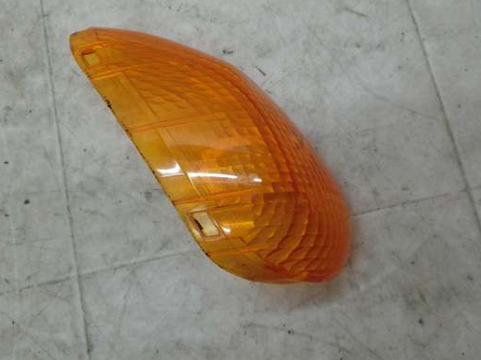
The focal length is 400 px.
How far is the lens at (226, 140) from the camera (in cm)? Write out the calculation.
Edge pixels: (143, 33), (311, 281)
Actual size ≈ 20.7 cm
Size in pixels = √((311 − 143)² + (281 − 33)²) = 300 px
Distance from the camera = focal length × actual size ÷ size in pixels = 400 × 20.7 ÷ 300 = 27.6 cm
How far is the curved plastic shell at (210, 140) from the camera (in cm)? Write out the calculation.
Edge pixels: (147, 34), (314, 282)
Actual size ≈ 20.7 cm
Size in pixels = √((314 − 147)² + (282 − 34)²) = 299 px
Distance from the camera = focal length × actual size ÷ size in pixels = 400 × 20.7 ÷ 299 = 27.7 cm
